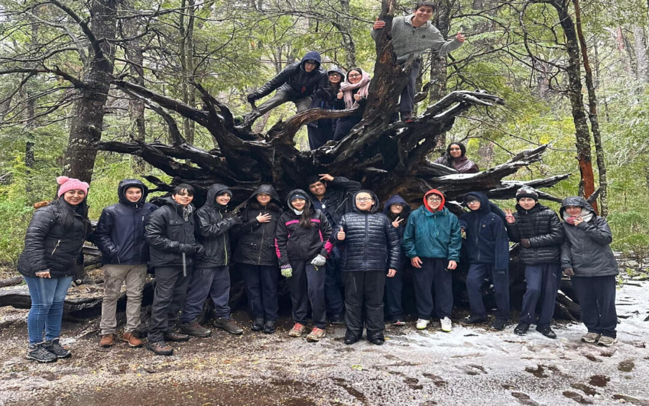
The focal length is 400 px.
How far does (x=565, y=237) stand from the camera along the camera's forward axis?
5.39 metres

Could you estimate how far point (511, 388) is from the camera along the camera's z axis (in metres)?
3.84

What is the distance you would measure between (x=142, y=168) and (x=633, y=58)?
1020 inches

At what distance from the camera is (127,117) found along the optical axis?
44.3 feet

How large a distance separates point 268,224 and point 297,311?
1.33 m

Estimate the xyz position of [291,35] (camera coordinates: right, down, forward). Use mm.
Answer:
(-1053, -5275, 12492)

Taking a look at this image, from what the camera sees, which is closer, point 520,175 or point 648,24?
point 648,24

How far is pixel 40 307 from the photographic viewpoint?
4.52m

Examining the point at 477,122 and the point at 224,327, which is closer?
the point at 224,327

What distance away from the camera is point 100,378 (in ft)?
13.3

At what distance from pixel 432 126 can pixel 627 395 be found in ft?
14.4

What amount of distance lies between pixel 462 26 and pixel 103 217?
1219 centimetres

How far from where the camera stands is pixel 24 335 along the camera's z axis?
549 cm

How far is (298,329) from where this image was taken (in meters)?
5.57

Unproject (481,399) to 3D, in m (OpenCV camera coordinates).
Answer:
(1.43, 1.80, 3.62)

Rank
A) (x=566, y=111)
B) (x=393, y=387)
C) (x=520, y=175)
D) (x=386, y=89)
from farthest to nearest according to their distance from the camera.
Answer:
(x=566, y=111) → (x=520, y=175) → (x=386, y=89) → (x=393, y=387)

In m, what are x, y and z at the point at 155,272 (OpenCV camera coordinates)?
(-2.18, 0.90, 5.09)

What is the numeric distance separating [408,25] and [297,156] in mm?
2630

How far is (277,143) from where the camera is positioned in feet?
20.9

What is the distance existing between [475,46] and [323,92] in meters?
6.38

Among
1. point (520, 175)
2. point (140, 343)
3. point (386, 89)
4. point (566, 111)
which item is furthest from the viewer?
point (566, 111)

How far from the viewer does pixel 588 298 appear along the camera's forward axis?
5238mm

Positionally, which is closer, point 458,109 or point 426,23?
point 426,23
